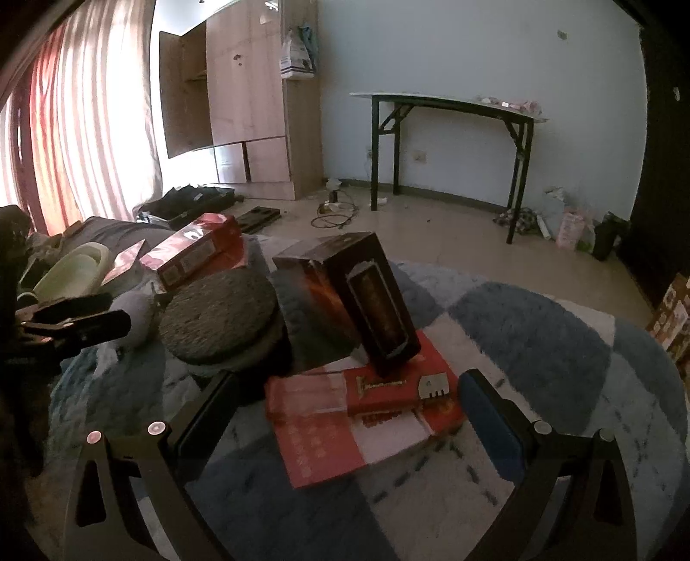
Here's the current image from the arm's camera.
depth of the blue-and-white checked rug seen at (539, 328) - 16.0 centimetres.
Euclidean the blue-and-white checked rug seen at (539, 328)–the spot at (305, 231) - 133.9 centimetres.
the round dark tin seen at (220, 311) vs the flat red packet seen at (363, 418) nearer - The flat red packet.
the spot at (305, 231)-the spot at (438, 315) closer to camera - The spot at (438, 315).
